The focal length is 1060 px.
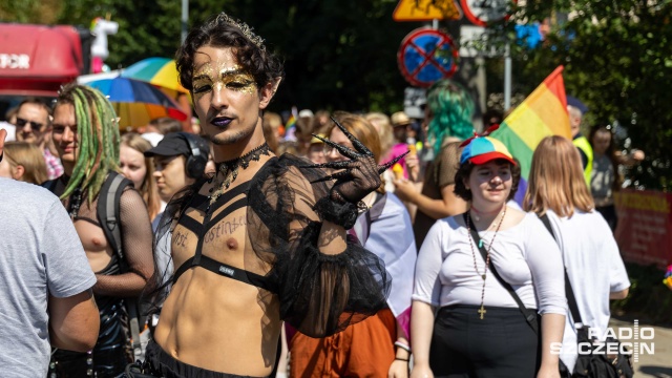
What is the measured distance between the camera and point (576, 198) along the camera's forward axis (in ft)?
18.3

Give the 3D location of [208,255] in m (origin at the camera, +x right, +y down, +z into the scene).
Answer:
(-0.42, 0.22, 3.44)

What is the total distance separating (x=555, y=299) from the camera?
193 inches

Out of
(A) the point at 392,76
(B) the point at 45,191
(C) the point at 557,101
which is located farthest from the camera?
(A) the point at 392,76

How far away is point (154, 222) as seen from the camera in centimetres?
616

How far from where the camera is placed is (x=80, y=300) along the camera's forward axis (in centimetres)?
347

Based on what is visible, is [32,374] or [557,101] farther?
[557,101]

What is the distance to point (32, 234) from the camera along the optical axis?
3275mm

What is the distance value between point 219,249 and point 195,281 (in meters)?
0.14

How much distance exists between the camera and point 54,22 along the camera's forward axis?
40.6 meters

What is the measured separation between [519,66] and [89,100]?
11.6m

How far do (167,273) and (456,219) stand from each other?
177 centimetres

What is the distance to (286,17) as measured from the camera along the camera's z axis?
30.4 meters

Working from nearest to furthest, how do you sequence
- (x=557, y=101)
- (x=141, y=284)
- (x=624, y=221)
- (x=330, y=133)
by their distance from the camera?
1. (x=141, y=284)
2. (x=330, y=133)
3. (x=557, y=101)
4. (x=624, y=221)

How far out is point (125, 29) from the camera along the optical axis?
37.0 metres

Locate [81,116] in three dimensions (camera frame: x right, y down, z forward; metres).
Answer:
(-1.22, -0.35, 5.06)

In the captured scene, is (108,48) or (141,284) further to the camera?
(108,48)

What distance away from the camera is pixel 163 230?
3.96 metres

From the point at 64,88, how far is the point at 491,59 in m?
6.60

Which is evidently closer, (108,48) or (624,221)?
(624,221)

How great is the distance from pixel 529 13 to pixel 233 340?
7.34m

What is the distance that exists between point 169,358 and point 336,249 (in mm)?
706

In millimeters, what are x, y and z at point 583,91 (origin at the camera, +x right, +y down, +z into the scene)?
(2832, -1112, 12102)
